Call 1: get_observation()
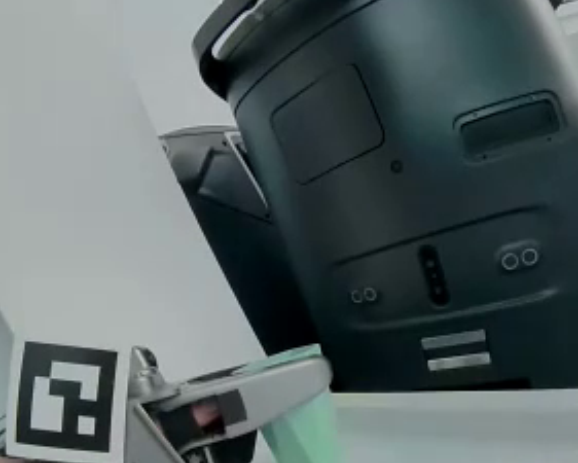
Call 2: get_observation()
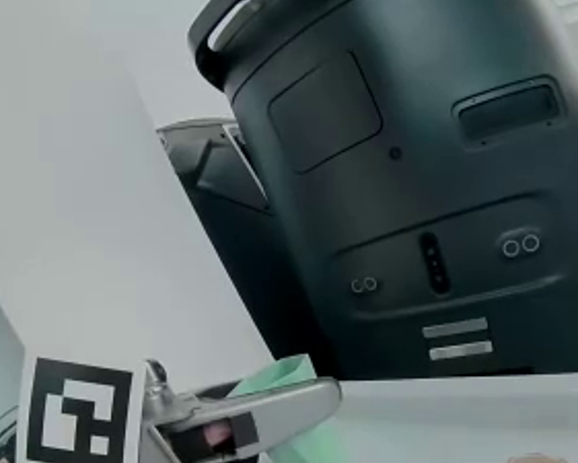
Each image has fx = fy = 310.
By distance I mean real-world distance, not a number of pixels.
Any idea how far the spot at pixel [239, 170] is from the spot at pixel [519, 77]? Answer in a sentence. That's roughly 67.6 cm.
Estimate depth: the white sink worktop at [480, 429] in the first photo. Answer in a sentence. Its depth is about 16.4 cm.
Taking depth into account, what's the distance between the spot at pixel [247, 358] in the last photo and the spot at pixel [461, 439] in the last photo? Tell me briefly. Straight line: 28.3 cm.
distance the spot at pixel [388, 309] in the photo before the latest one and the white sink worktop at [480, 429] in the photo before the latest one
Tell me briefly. About 28.4 cm.
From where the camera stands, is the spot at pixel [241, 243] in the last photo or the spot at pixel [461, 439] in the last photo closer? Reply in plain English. Going with the spot at pixel [461, 439] in the last photo.
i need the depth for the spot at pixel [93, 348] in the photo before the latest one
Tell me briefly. About 14.2 cm.
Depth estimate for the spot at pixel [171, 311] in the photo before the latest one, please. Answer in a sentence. Its depth is about 34.0 cm.
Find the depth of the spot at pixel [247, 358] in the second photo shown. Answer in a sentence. It's roughly 38.0 cm from the lens.
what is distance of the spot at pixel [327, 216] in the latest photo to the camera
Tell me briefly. Maybe 48.3 cm.
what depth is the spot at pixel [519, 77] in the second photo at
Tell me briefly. Depth: 30.8 cm.
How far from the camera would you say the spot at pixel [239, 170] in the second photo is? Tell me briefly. Roughly 87.0 cm from the viewpoint.
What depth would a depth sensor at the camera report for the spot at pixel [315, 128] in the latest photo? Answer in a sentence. The depth is 45.9 cm.
